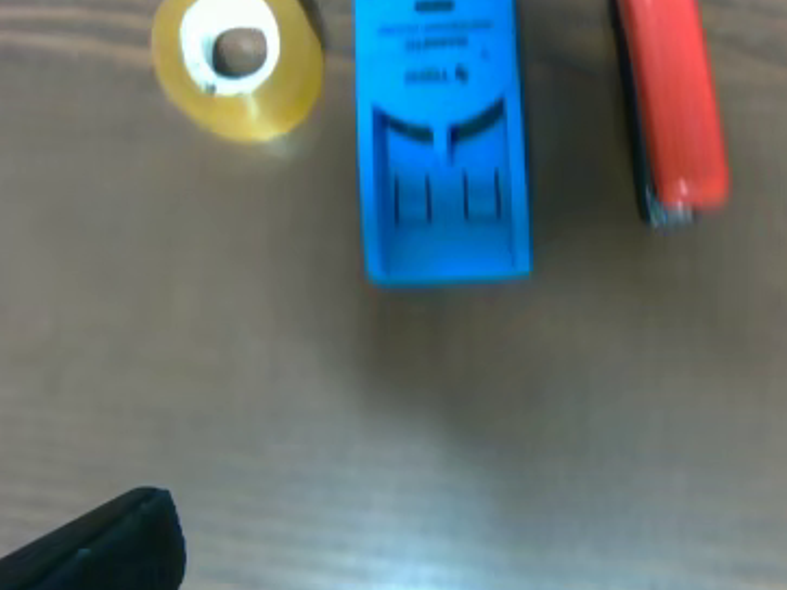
Q: need to line the fingers up with the yellow tape roll, which way, left or right?
A: Left
Q: How far is the blue plastic block from the tool's pointing line, up or down, in the wrist camera image (mm)?
A: 31 millimeters up
Q: The blue plastic block, relative to the gripper: left side or right side?
A: Left
Q: Using the camera on the wrist, should the hand be nudged up or down to point right at the yellow tape roll?
A: Up
